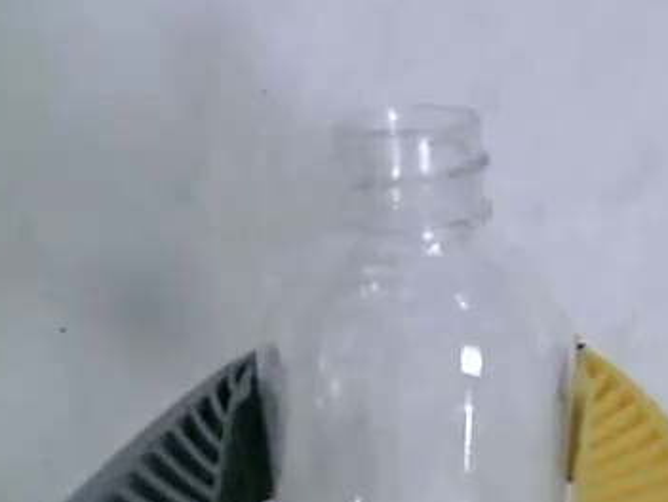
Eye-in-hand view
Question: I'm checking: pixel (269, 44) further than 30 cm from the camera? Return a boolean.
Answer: false

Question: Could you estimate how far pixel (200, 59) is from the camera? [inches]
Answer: 7.4 in

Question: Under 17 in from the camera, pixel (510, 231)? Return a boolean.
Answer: true

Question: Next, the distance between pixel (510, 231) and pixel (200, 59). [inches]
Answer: 3.0 in

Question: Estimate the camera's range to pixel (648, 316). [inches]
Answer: 7.0 in

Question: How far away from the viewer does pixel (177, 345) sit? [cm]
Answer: 18.4 cm

